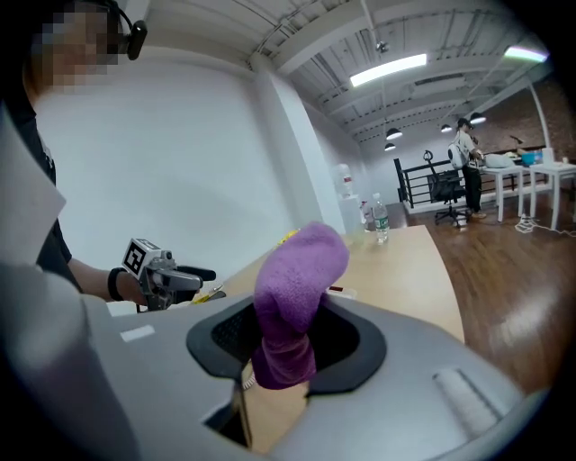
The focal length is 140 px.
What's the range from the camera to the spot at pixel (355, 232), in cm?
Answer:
65.9 cm
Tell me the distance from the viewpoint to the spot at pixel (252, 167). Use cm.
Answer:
105.4 cm
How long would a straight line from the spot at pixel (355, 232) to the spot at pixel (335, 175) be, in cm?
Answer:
138.9 cm
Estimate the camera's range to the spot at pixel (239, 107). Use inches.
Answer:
39.1 in
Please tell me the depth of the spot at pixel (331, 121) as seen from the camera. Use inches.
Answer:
123.8 in
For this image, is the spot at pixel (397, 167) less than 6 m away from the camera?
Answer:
yes
